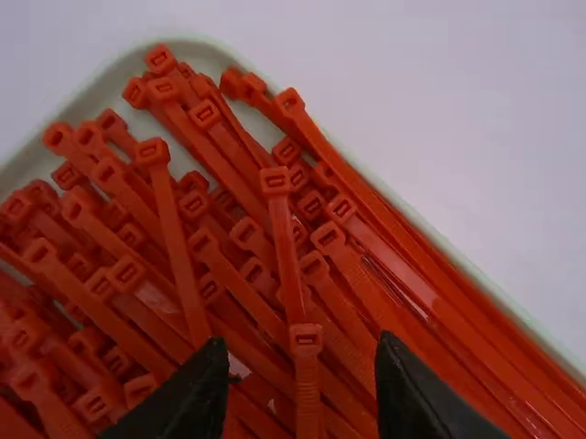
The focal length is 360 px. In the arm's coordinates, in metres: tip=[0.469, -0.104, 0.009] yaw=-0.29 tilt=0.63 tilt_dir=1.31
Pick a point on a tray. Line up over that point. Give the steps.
Tray: at (31, 162)
Going straight down, the gripper lands at: (303, 345)
Error right in the picture ≈ -0.093 m
Error up in the picture ≈ 0.060 m
Picture right, in the arm's axes = (cos(yaw), sin(yaw)) = (cos(-0.29), sin(-0.29)) = (0.958, -0.286)
Picture up, in the arm's axes = (-sin(yaw), cos(yaw)) = (0.286, 0.958)
Move = error right · picture right + error up · picture up = -0.093 · (0.958, -0.286) + 0.060 · (0.286, 0.958) = (-0.072, 0.084) m
New position = tip + move = (0.469, -0.104) + (-0.072, 0.084) = (0.397, -0.020) m
Length of the move = √((-0.072)² + 0.084²) = 0.111 m
Lined up already (within 0.02 m)? 0.111 ≥ 0.02, so no
